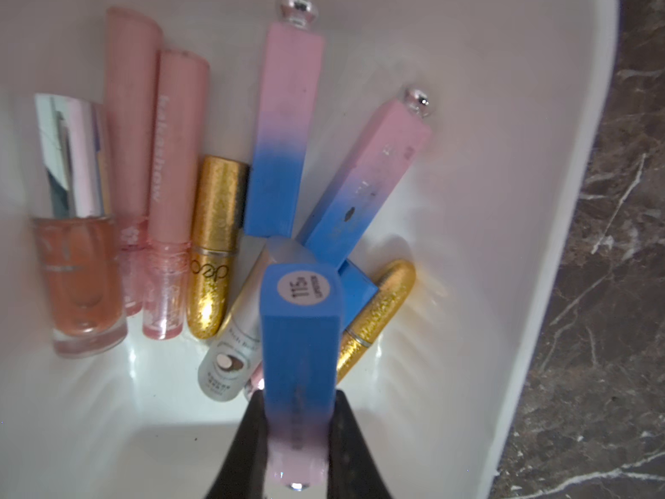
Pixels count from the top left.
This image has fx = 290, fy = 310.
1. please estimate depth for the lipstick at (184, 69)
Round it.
Somewhere near 10 centimetres.
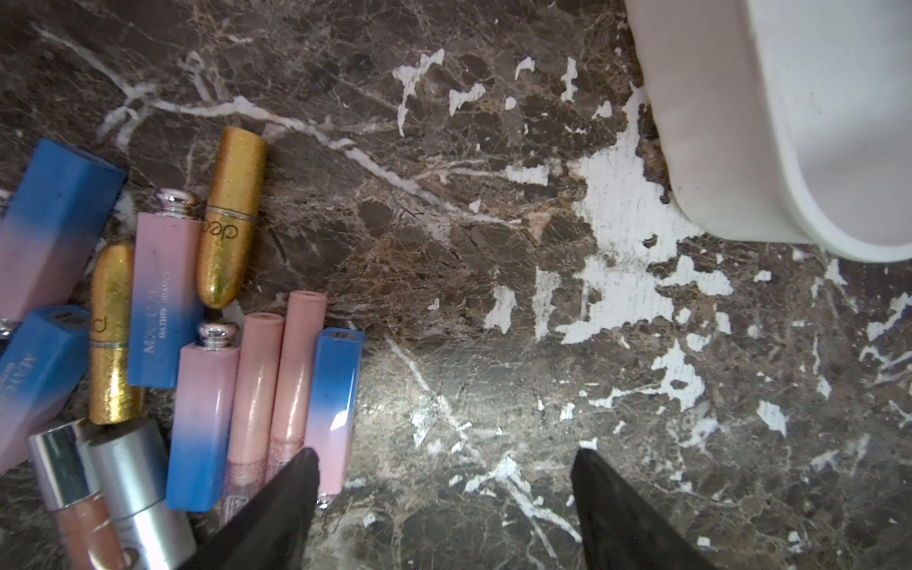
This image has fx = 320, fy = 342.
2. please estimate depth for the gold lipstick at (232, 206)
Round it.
Somewhere near 14 centimetres.
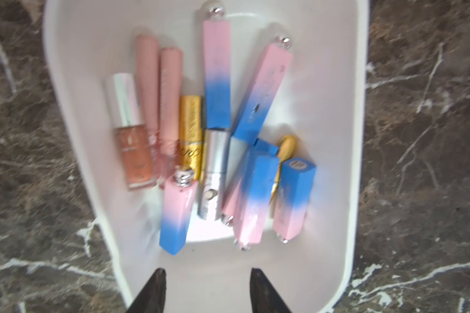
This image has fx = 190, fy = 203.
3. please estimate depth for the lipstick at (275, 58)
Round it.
Somewhere near 14 centimetres.
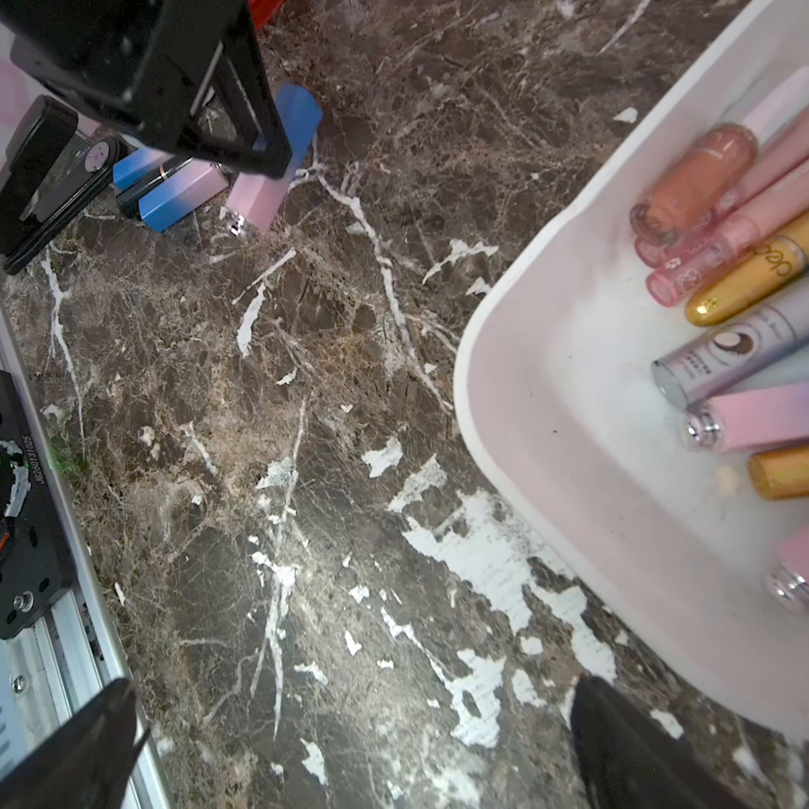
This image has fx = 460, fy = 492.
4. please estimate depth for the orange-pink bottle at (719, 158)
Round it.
Somewhere near 18 centimetres.
